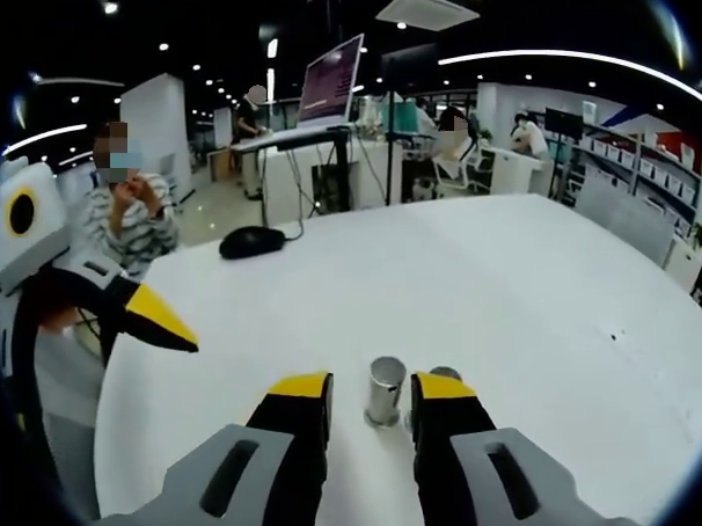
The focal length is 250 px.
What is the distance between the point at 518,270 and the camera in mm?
298

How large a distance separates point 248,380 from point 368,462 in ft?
0.383

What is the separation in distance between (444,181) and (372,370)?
2188mm

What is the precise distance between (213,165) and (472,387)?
213.93 inches

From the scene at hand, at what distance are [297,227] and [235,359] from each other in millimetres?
285

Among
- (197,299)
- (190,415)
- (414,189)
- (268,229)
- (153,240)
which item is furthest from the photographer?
(414,189)

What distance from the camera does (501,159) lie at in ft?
8.570

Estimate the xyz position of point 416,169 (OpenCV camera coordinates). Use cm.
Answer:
(58.0, -84.2, 204.3)

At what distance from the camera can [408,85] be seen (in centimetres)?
142.6

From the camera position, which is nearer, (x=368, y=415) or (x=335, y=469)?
(x=335, y=469)

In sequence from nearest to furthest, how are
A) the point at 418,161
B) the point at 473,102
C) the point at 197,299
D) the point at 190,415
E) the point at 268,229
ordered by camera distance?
the point at 190,415, the point at 197,299, the point at 268,229, the point at 418,161, the point at 473,102

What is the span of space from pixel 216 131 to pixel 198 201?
1.900 m

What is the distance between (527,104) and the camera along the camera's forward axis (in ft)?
11.008

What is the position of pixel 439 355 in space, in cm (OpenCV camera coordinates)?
(7.7, 8.1, 19.5)

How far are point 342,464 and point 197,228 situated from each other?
3.010 m

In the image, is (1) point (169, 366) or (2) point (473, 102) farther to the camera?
(2) point (473, 102)

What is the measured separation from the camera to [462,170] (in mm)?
1934

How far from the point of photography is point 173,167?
9.378 feet

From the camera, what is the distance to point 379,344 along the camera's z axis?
210mm

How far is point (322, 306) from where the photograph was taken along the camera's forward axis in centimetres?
25.8

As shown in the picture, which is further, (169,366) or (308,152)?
(308,152)

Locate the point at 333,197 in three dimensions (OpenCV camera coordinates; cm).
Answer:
(-18.1, -65.1, 238.3)

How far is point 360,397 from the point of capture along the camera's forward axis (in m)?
0.166
